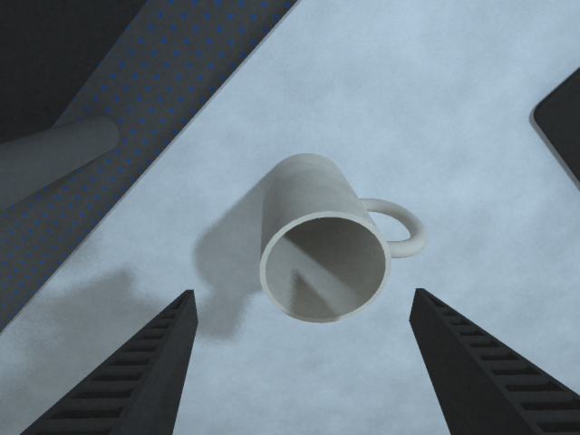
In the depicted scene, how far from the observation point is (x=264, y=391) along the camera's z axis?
0.37 meters

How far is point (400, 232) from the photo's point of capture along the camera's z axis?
29.6 centimetres

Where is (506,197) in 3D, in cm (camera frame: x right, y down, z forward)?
(18.4, -1.7, 28.7)

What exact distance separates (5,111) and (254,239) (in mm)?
617

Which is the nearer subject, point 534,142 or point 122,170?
point 534,142

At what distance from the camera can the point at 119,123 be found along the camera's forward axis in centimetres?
84.9

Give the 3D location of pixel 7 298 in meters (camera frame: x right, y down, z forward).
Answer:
(-0.883, 0.254, 1.051)

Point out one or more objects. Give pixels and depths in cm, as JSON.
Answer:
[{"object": "mug", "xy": [328, 248], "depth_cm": 25.1}]

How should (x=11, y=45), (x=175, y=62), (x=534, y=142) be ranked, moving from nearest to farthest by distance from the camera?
(x=534, y=142) → (x=11, y=45) → (x=175, y=62)

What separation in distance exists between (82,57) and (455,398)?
855mm

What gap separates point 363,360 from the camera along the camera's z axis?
0.36 metres

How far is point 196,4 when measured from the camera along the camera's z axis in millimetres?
751

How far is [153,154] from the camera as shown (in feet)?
2.91

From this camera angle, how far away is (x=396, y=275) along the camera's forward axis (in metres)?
0.32

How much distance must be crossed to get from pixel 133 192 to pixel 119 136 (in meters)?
0.70

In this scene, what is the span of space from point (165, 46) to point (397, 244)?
80.2 cm

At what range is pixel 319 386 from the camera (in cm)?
37.3

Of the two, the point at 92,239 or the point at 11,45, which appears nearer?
the point at 92,239
